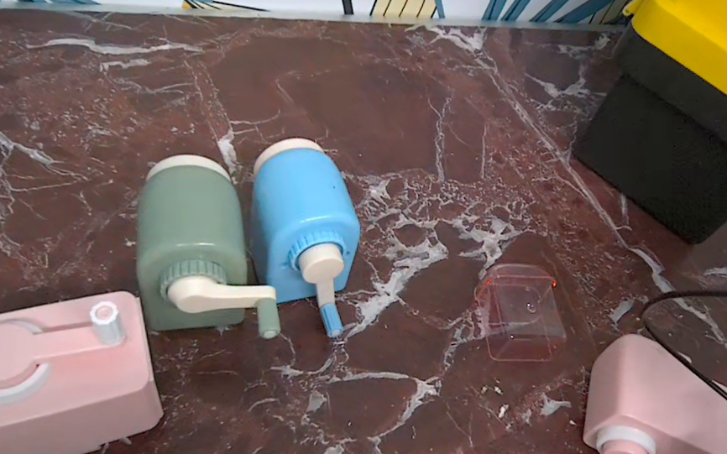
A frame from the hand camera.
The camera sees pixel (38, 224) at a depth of 15 in.
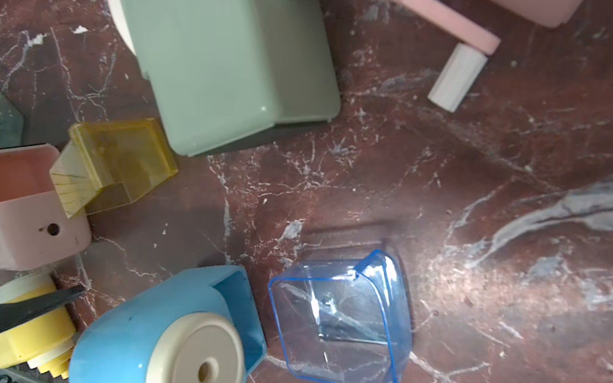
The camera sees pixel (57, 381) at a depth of 15 in.
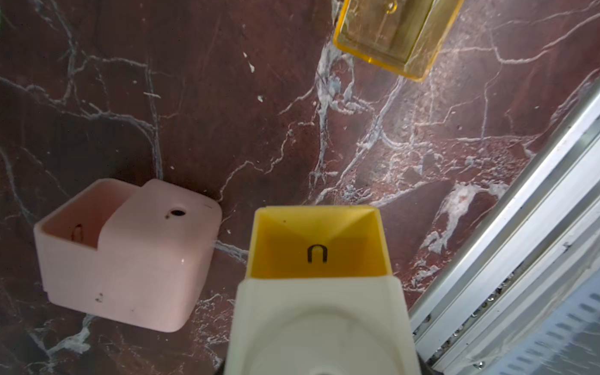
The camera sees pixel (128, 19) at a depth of 6 in.
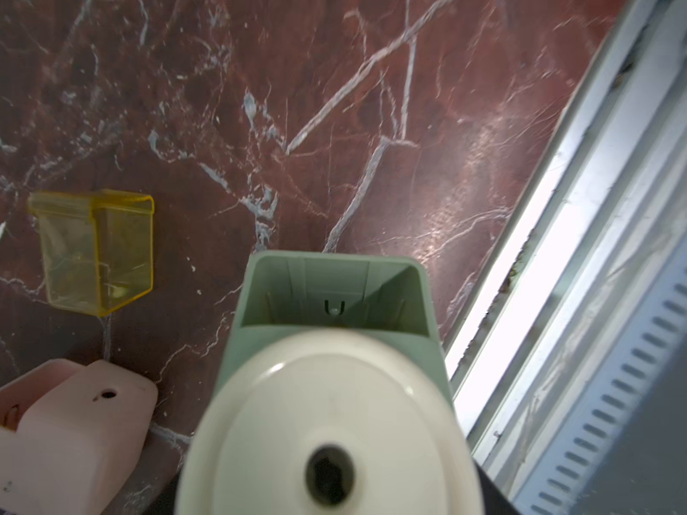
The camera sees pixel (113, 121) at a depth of 7 in.
